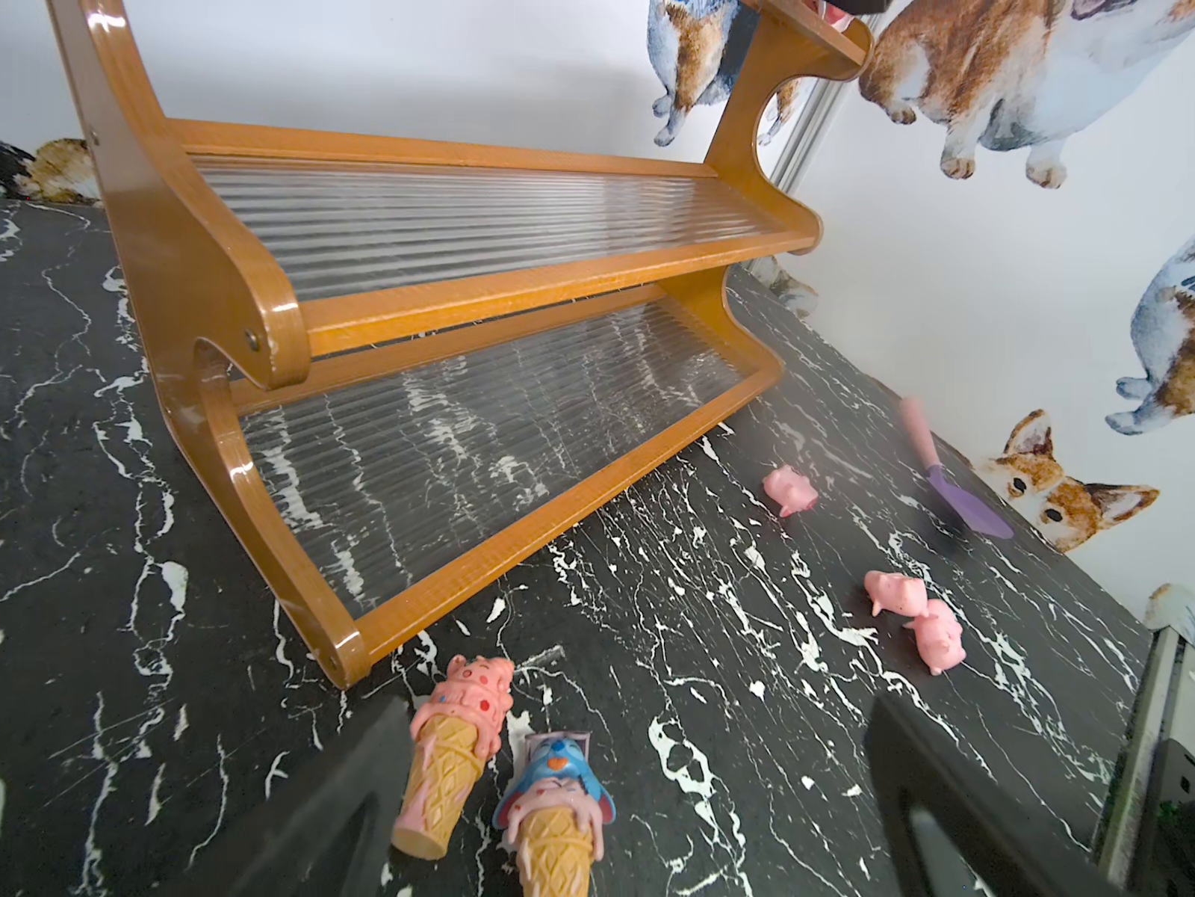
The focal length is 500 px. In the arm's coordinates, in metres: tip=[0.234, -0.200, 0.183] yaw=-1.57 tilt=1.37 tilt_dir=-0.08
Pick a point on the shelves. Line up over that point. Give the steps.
Shelves: pixel (437, 232)
Where the gripper would land: below the picture
Offset right in the picture: about -0.096 m
Offset up in the picture: about 0.198 m
Picture right, in the arm's axes = (cos(yaw), sin(yaw)) = (cos(-1.57), sin(-1.57)) = (0.001, -1.000)
Picture up, in the arm's axes = (-sin(yaw), cos(yaw)) = (1.000, 0.001)
Move = offset right * picture right + offset up * picture up = -0.096 * (0.001, -1.000) + 0.198 * (1.000, 0.001) = (0.198, 0.096) m
Target = tip + move = (0.234, -0.200) + (0.198, 0.096) = (0.432, -0.104) m
Distance to move = sqrt(0.198^2 + 0.096^2) = 0.220 m
Lined up before moving (within 0.02 m)? 0.220 >= 0.02, so no
